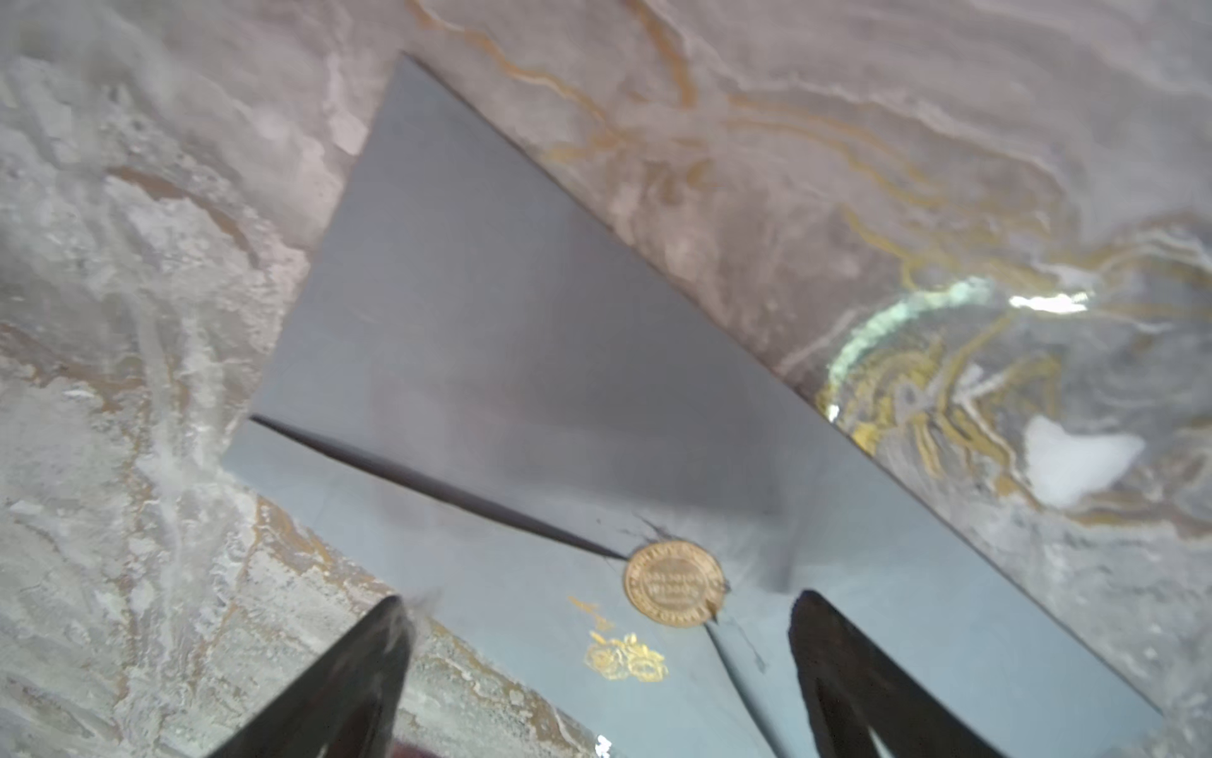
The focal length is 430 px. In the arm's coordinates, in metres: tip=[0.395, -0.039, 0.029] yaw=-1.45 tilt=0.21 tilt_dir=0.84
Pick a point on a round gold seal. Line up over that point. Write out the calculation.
Round gold seal: pixel (676, 585)
Spot straight below the gripper: (610, 557)
Gap right in the picture ≈ 0.017 m
Gap up in the picture ≈ -0.006 m
Picture right, in the arm's axes = (cos(yaw), sin(yaw)) = (cos(-1.45), sin(-1.45)) = (0.121, -0.993)
Picture up, in the arm's axes = (-sin(yaw), cos(yaw)) = (0.993, 0.121)
Move = gap right × picture right + gap up × picture up = 0.017 × (0.121, -0.993) + (-0.006) × (0.993, 0.121) = (-0.004, -0.018) m
New position = tip + move = (0.395, -0.039) + (-0.004, -0.018) = (0.391, -0.057) m
Length of the move = √((-0.004)² + (-0.018)²) = 0.018 m
Lined up already (within 0.02 m)? 0.018 < 0.02, so yes
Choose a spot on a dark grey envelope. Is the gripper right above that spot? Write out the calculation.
Dark grey envelope: pixel (524, 360)
Spot straight below the gripper: (610, 557)
Gap right in the picture ≈ -0.020 m
Gap up in the picture ≈ 0.050 m
Picture right, in the arm's axes = (cos(yaw), sin(yaw)) = (cos(-1.45), sin(-1.45)) = (0.121, -0.993)
Picture up, in the arm's axes = (-sin(yaw), cos(yaw)) = (0.993, 0.121)
Move = gap right × picture right + gap up × picture up = -0.020 × (0.121, -0.993) + 0.050 × (0.993, 0.121) = (0.047, 0.026) m
New position = tip + move = (0.395, -0.039) + (0.047, 0.026) = (0.442, -0.013) m
Length of the move = √(0.047² + 0.026²) = 0.054 m
Lined up (within 0.02 m)? 0.054 ≥ 0.02, so no
